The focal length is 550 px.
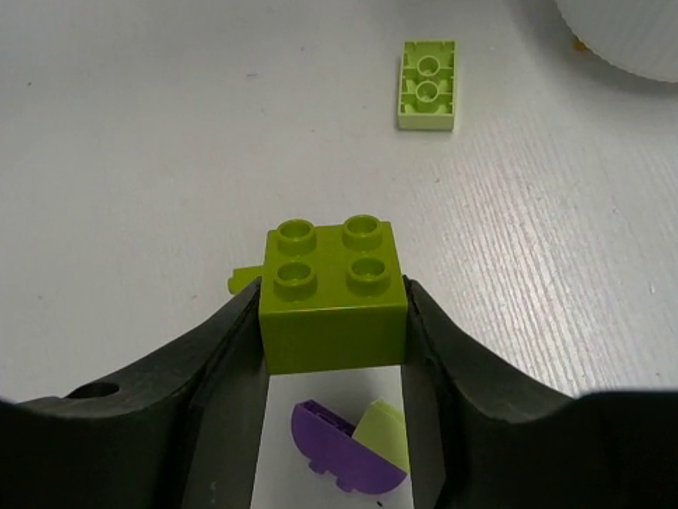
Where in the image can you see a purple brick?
[341,448]

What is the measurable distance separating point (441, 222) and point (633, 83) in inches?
5.44

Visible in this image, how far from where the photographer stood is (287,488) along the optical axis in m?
0.301

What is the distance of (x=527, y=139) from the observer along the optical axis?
311mm

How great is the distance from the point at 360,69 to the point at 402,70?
0.039 meters

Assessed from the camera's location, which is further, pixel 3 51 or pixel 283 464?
pixel 3 51

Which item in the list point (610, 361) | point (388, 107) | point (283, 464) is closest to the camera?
point (610, 361)

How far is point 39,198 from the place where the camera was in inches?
14.29

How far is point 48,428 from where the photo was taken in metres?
0.045

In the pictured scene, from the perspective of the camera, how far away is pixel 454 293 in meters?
0.303

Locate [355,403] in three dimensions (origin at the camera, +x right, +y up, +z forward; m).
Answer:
(0.009, -0.081, 0.303)

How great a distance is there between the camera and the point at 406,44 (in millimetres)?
314

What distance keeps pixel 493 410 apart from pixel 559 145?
27.5 centimetres

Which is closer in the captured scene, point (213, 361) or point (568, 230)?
point (213, 361)

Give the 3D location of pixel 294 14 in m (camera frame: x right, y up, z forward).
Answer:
(-0.029, 0.157, 0.354)

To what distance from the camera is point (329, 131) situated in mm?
334

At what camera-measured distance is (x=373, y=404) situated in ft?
0.896

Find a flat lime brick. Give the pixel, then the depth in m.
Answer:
(427, 83), 0.306 m

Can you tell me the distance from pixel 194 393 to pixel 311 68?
0.980 ft
